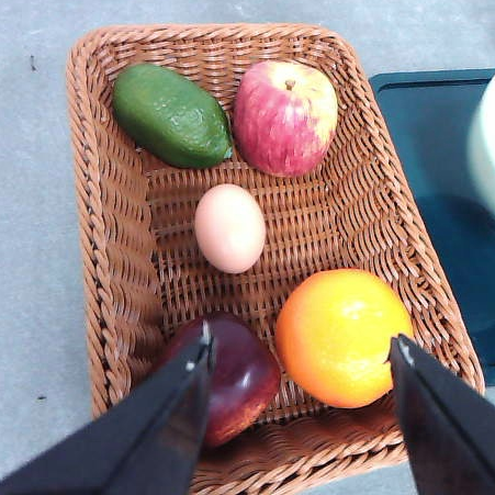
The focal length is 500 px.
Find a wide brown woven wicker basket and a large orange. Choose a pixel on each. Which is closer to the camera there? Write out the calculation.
Wide brown woven wicker basket: pixel (349, 214), depth ≈ 35.3 cm
Large orange: pixel (341, 316), depth ≈ 26.5 cm
Compare the depths: 26.5 < 35.3
Closer to the camera: large orange
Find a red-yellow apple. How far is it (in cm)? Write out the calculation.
Location: (285, 111)
Opposite edges: (280, 174), (289, 63)
Apparent span = √((289 - 280)² + (174 - 63)²) = 111 px
Real span ≈ 7.5 cm
Distance = focal length × real span / apparent span = 500 × 7.5 / 111 = 33.8 cm
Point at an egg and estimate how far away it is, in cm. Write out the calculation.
Location: (229, 221)
Opposite edges: (222, 185), (237, 273)
Apparent span = √((237 - 222)² + (273 - 185)²) = 89 px
Real span ≈ 5.6 cm
Distance = focal length × real span / apparent span = 500 × 5.6 / 89 = 31.5 cm
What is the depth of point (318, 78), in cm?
33.1
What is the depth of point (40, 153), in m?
0.35
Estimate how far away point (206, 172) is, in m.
0.36
